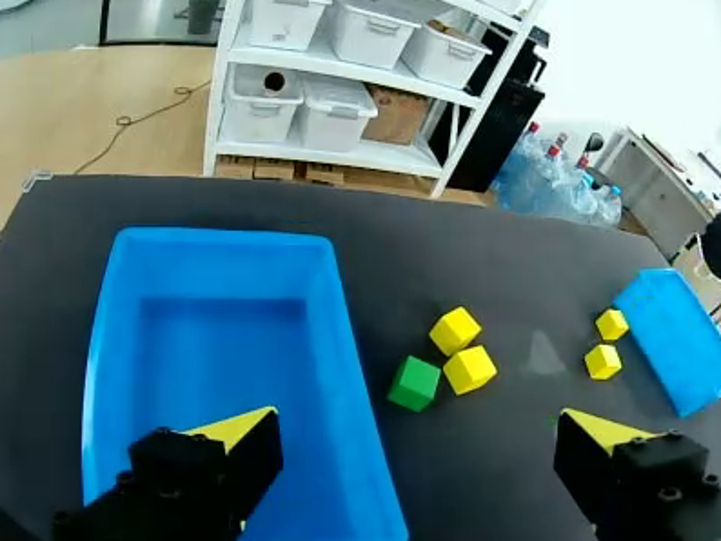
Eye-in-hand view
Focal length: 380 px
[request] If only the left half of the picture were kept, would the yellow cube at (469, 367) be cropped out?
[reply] yes
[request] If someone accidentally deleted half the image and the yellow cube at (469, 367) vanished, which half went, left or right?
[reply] right
